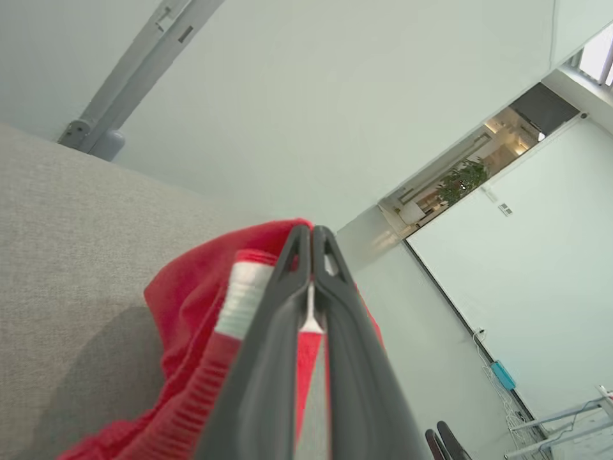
the point at column 453, row 255 depth ... 126 in
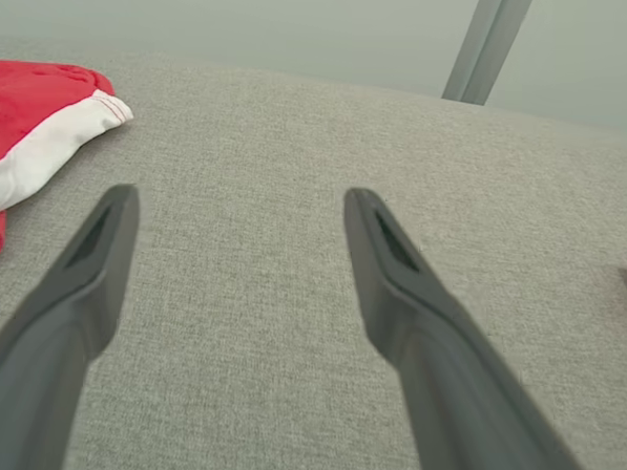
the point at column 51, row 84 depth ... 12 in
